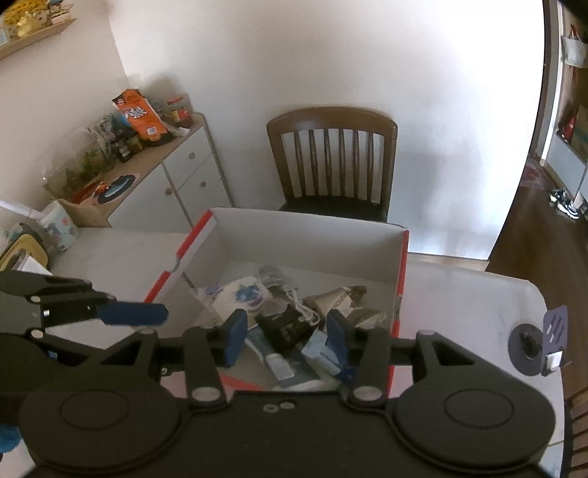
i need the depth for point (321, 460)
No need to be exact. 38 mm.
How far does point (146, 53) lie from the point of view of this shot? No need to be exact. 787 mm.
From where the camera is, is point (504, 266) the more distant one compared to point (184, 342)? Reply YES or NO. YES.
For this photo, is point (486, 79) or point (429, 313) closer to the camera? Point (429, 313).
Depth reading at point (317, 251)? No need to be exact. 380 mm.
